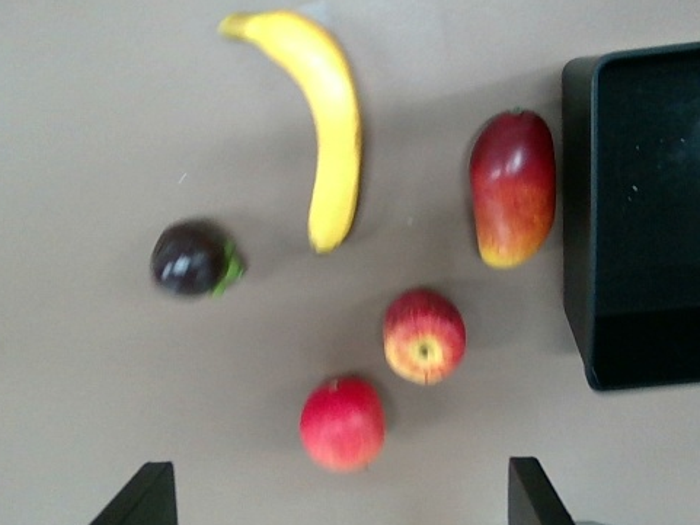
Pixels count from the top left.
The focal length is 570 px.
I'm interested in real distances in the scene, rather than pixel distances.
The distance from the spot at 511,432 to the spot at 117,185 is 0.427 m.
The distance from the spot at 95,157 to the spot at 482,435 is 0.432 m.
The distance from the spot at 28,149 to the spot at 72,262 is 0.101 m.
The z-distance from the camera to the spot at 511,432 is 0.546 m.
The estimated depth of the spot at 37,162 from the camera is 0.475 m.
